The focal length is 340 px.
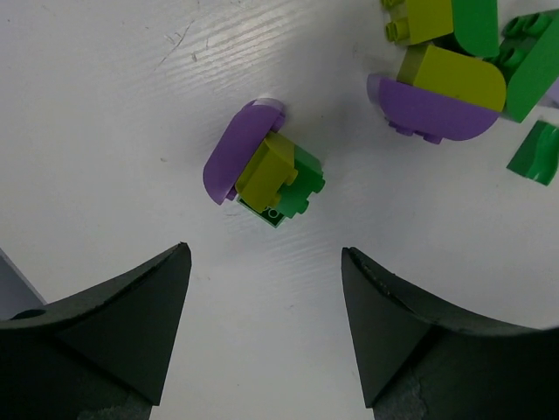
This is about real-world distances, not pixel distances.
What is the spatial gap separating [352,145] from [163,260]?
136 millimetres

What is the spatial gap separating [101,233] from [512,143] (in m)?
0.28

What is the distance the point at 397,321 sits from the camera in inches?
3.35

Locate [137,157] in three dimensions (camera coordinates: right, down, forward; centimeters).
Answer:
(-9.1, -3.5, 22.0)

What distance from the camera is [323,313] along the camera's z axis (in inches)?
10.41

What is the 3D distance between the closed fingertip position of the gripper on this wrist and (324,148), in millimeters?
90

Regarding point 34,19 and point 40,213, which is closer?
point 34,19

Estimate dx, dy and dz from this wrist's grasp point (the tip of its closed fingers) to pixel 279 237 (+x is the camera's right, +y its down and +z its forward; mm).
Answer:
(6, 0, 89)

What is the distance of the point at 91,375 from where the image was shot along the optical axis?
0.238 ft

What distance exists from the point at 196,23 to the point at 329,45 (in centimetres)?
7.4

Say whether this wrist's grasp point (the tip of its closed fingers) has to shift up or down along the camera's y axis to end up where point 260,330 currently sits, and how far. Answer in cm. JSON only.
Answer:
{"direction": "down", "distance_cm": 7.7}

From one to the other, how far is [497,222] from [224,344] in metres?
0.22

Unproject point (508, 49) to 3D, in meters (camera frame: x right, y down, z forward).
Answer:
(0.113, -0.080, 0.166)

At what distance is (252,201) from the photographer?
0.592ft

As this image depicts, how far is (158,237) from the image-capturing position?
0.24m

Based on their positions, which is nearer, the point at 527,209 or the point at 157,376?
the point at 157,376

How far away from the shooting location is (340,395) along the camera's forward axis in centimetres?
30.2

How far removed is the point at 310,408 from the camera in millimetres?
311

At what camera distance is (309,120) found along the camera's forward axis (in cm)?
20.4

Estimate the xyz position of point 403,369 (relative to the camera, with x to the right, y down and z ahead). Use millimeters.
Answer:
(30, 37, 81)

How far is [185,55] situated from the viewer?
0.633ft

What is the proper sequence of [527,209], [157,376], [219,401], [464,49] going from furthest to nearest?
[219,401] → [527,209] → [464,49] → [157,376]

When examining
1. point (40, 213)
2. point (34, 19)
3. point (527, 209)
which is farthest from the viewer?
point (40, 213)

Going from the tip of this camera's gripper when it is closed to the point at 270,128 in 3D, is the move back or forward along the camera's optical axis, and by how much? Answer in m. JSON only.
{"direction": "forward", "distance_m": 0.031}

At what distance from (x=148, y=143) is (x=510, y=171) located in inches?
8.93

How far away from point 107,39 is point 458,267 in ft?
0.88

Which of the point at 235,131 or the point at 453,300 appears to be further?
the point at 453,300
